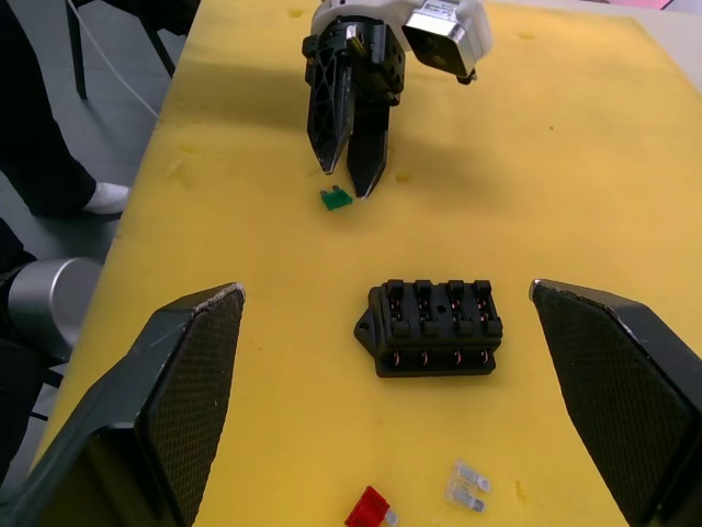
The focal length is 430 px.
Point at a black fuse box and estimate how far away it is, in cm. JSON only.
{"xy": [420, 328], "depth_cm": 21.8}
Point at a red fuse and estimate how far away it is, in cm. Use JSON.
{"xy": [371, 509], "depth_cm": 18.5}
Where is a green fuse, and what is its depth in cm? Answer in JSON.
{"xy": [337, 198], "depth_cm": 29.1}
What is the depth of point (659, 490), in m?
0.064
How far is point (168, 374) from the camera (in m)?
0.063
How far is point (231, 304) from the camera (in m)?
0.095
